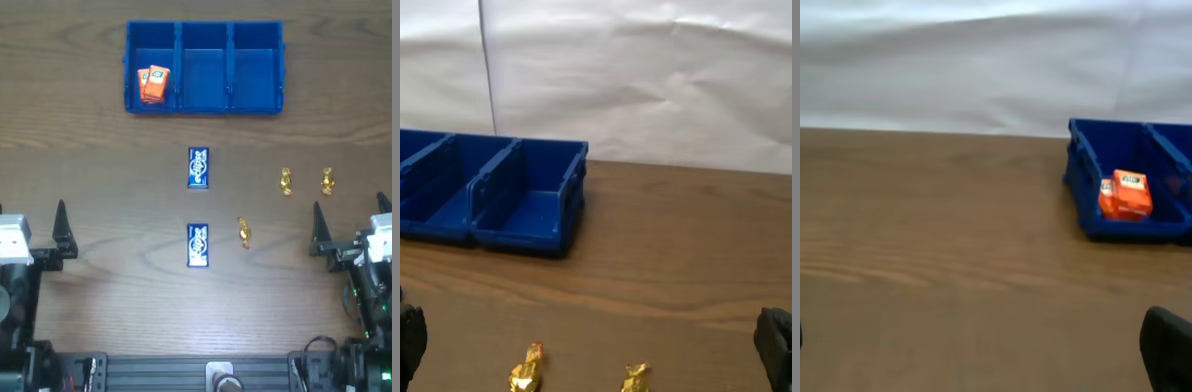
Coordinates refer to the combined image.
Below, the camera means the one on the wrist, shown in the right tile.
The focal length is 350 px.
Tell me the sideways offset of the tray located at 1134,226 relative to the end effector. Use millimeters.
Right by 159 millimeters
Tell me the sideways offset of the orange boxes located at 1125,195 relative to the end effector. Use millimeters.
Right by 155 millimeters
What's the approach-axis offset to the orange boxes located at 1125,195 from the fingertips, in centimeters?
27.4 centimeters
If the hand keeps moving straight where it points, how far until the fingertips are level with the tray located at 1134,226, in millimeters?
248 millimeters
